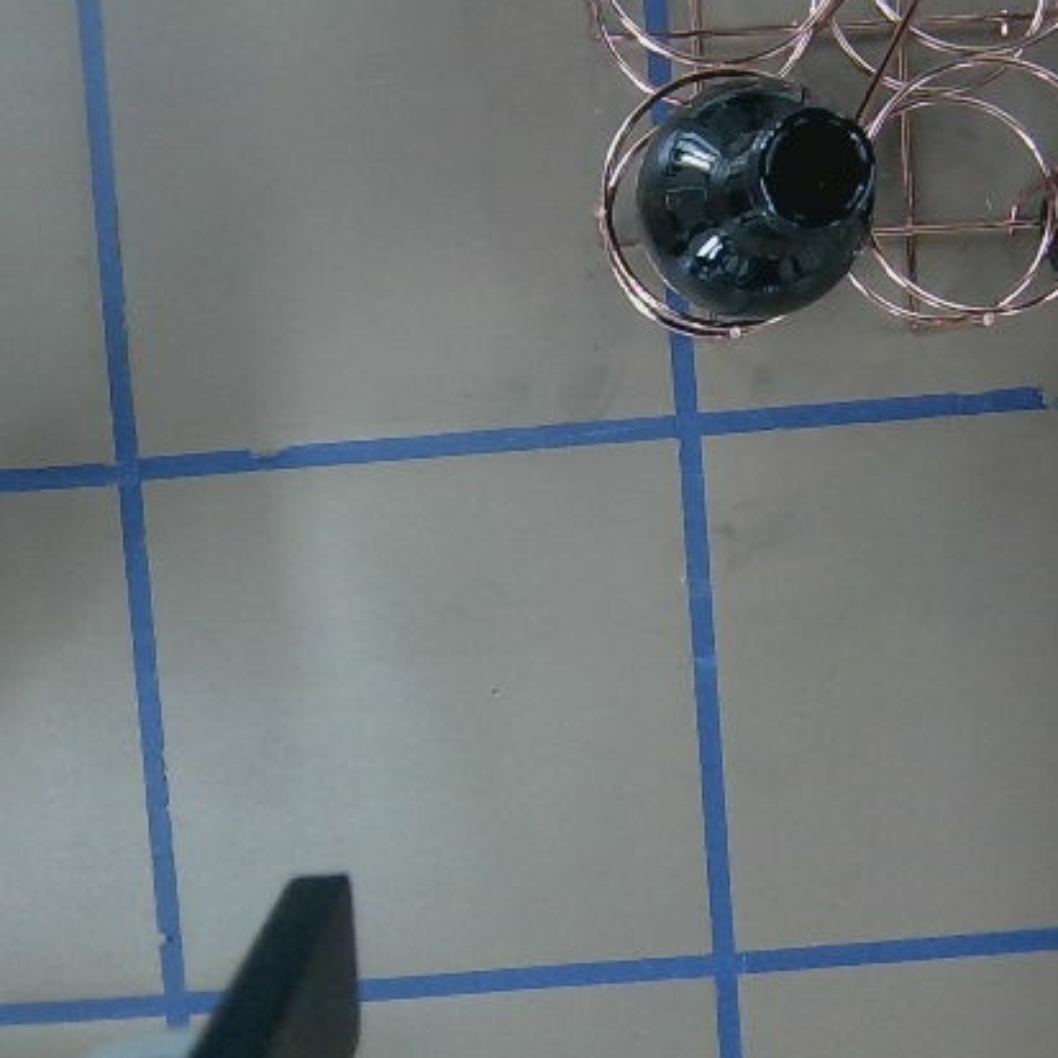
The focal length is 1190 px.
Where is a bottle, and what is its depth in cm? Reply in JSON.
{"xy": [754, 175], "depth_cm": 26.3}
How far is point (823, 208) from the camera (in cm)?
26.1
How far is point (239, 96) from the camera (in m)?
0.513
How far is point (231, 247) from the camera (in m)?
0.516
